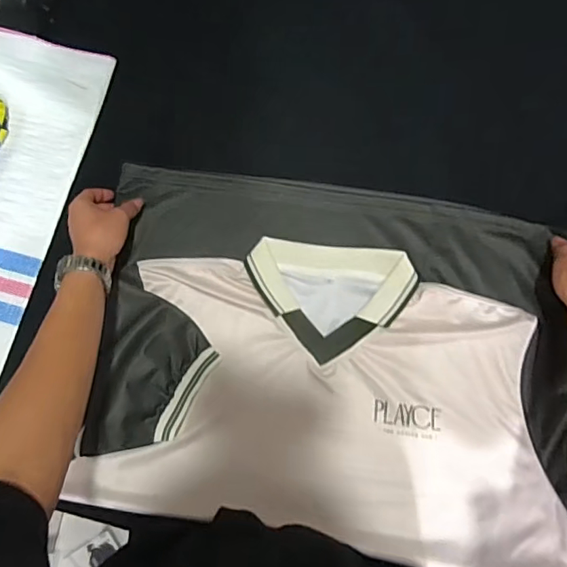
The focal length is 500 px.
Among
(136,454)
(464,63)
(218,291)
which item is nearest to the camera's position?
(136,454)

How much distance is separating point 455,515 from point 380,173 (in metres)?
0.49

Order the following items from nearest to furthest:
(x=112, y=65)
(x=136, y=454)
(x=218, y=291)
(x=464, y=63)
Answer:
(x=136, y=454), (x=218, y=291), (x=112, y=65), (x=464, y=63)

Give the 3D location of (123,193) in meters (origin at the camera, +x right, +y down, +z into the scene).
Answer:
(-0.222, -0.124, 0.662)

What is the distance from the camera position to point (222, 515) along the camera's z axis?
58.2cm

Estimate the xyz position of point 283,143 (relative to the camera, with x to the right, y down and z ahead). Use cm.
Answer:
(-0.5, -22.7, 80.5)

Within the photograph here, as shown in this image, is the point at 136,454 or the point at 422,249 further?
the point at 422,249

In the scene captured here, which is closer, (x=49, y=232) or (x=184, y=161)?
(x=49, y=232)

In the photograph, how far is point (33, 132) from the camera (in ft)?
2.30

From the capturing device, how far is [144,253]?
26.26 inches

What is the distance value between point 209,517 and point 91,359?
0.24 meters

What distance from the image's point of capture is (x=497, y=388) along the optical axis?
0.66m

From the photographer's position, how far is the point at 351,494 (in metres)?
0.62

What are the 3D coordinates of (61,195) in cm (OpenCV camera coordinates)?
(-31.6, -12.4, 67.1)

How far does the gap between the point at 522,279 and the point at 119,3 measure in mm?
711

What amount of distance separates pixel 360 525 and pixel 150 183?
502mm

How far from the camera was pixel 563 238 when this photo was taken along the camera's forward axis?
26.42 inches

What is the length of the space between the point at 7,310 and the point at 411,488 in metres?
0.56

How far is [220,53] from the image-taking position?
76.2cm

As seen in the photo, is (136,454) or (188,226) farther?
(188,226)

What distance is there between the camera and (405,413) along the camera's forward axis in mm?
653

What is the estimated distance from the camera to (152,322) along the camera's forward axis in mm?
649

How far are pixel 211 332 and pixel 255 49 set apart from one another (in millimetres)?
462
